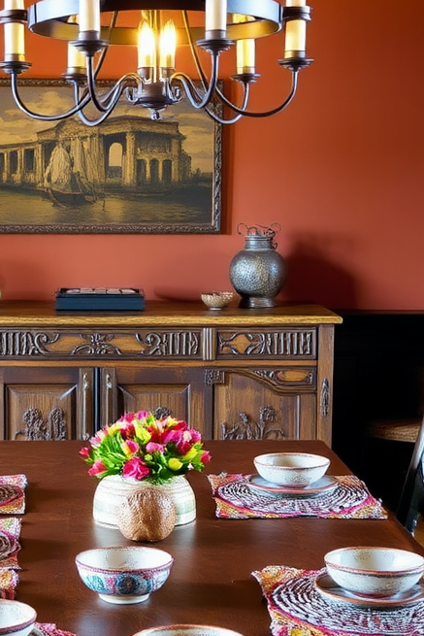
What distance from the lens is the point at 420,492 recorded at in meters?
3.14

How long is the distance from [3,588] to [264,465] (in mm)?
996

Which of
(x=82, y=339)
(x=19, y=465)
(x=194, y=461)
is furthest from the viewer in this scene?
(x=82, y=339)

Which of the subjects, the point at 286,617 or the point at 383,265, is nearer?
the point at 286,617

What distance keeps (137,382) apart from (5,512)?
2561 millimetres

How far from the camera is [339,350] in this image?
6032 mm

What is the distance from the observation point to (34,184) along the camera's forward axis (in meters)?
5.86

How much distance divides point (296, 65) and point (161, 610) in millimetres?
1075

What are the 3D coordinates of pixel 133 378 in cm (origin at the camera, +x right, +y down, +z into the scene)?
(-33, 25, 539)

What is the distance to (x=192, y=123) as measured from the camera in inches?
231

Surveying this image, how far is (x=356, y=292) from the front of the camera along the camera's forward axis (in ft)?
19.9

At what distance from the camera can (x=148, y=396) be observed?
17.8 ft

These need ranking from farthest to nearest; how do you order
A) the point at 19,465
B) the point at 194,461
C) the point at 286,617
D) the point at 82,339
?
the point at 82,339 > the point at 19,465 > the point at 194,461 > the point at 286,617

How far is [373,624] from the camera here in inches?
85.2

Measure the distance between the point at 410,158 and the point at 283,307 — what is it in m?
0.97

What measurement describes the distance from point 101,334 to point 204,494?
2.36 meters

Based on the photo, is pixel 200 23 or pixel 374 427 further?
pixel 374 427

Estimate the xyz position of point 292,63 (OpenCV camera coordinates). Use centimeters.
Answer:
(16, -50, 254)

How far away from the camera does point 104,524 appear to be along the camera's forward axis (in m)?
2.76

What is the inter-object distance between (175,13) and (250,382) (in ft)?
7.32

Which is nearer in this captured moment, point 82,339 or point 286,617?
point 286,617

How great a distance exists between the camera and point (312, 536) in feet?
8.86

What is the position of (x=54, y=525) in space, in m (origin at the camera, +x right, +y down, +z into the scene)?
(-0.34, 0.45, 2.76)
